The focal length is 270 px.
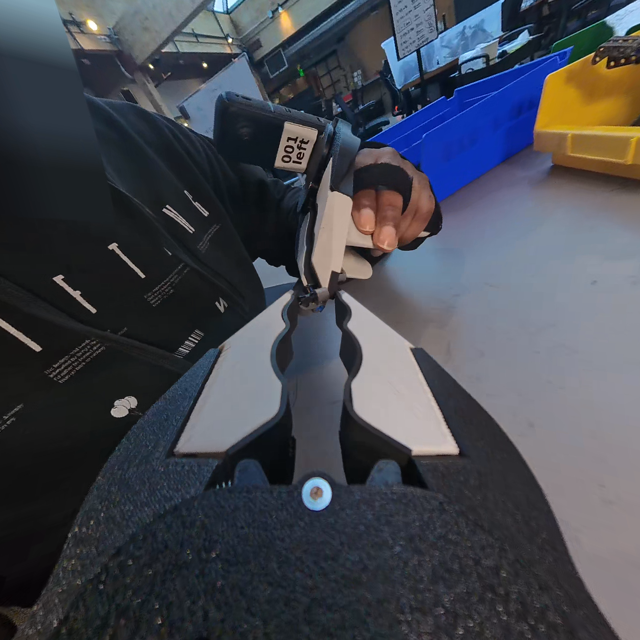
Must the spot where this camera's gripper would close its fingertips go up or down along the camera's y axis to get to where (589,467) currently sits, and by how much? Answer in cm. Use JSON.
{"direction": "down", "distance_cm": 8.6}

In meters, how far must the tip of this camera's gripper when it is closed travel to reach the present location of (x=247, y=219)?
0.284

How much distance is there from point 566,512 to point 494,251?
23.6 cm

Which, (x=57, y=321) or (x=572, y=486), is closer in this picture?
(x=572, y=486)

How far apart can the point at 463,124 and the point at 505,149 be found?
112 mm

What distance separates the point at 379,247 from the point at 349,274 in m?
0.034

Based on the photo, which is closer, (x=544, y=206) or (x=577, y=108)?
(x=544, y=206)

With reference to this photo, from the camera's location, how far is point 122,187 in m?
0.243

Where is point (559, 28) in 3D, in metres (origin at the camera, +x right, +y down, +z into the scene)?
(2.582, -3.147, 2.899)

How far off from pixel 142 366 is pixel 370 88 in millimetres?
6539

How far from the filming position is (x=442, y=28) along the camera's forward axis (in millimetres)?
3823

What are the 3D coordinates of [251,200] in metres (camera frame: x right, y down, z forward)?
(-0.096, -0.168, 0.380)

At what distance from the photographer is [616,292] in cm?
19.2

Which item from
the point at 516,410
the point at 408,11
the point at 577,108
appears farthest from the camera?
the point at 408,11

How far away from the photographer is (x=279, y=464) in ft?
0.639

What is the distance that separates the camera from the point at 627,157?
250mm

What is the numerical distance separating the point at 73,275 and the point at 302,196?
0.188 meters

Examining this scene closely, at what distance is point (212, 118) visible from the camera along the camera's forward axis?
101.39 inches

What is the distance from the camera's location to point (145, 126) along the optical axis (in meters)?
0.289

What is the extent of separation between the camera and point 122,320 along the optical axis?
21.1 cm

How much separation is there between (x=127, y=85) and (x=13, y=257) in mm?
6438

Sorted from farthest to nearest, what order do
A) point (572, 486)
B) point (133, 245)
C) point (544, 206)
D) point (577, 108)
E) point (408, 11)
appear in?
point (408, 11) > point (577, 108) > point (544, 206) > point (133, 245) > point (572, 486)

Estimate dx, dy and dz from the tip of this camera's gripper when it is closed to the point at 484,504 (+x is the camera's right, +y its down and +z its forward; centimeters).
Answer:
(3.3, 5.1, -9.9)

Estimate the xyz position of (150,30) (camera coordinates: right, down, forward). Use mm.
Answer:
(-2497, -4262, 3949)

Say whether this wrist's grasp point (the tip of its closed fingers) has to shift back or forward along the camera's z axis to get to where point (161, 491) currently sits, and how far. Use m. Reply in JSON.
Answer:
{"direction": "back", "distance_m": 0.097}

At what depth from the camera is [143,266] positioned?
23.4 centimetres
